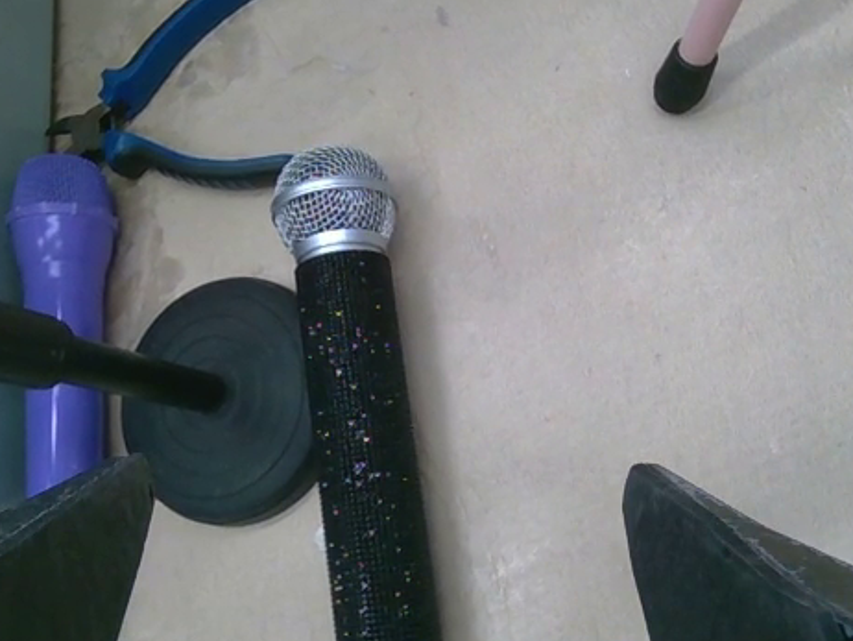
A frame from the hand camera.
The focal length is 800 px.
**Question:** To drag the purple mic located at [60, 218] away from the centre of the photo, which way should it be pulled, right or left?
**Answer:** Left

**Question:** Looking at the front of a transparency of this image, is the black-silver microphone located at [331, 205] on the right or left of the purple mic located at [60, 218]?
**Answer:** Right

